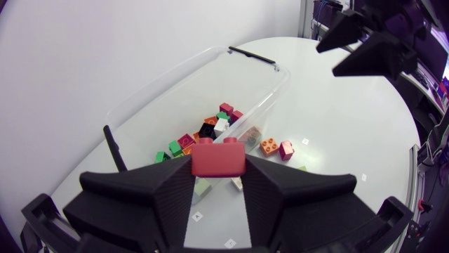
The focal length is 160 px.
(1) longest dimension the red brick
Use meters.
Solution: 0.031 metres
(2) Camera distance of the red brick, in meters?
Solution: 0.088 metres
